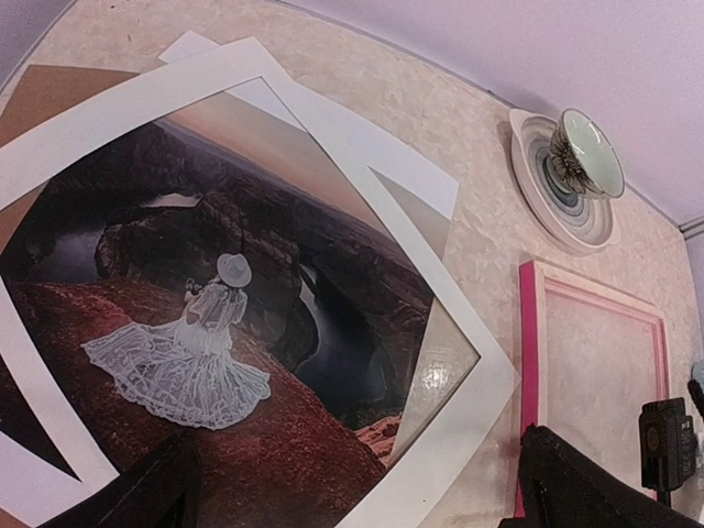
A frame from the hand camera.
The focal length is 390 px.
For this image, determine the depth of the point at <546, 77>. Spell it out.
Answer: forty-three centimetres
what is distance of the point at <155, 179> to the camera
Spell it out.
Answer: twenty-four centimetres
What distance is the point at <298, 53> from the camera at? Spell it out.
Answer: thirty-four centimetres
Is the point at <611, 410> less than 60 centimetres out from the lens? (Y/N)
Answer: Y
